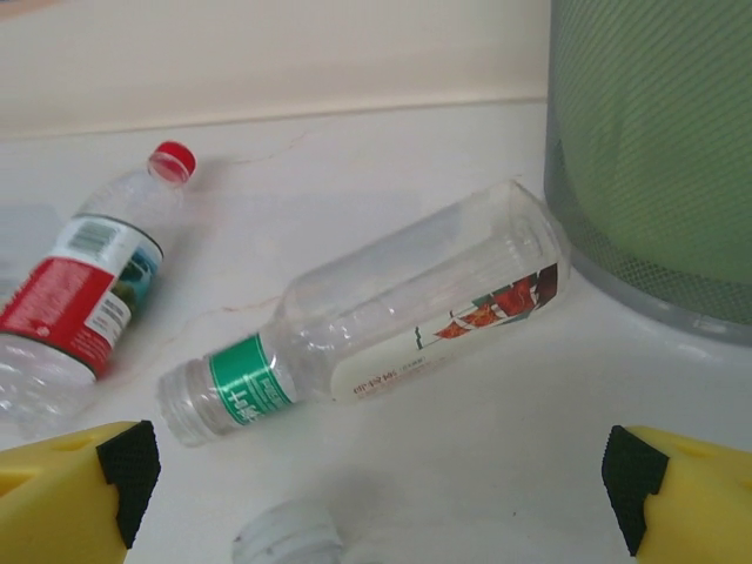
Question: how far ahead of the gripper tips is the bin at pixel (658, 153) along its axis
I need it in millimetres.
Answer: 119 millimetres.

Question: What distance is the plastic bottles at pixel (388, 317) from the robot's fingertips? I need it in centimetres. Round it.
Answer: 11 centimetres.

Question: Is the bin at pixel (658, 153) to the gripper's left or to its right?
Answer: Right.

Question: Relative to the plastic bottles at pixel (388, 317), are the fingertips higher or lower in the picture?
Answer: Lower.

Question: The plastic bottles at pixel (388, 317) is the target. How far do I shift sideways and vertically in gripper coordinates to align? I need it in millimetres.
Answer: 4 millimetres to the right, 34 millimetres down.

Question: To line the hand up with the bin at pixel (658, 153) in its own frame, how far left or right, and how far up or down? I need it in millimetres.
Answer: 112 millimetres to the right, 36 millimetres up.

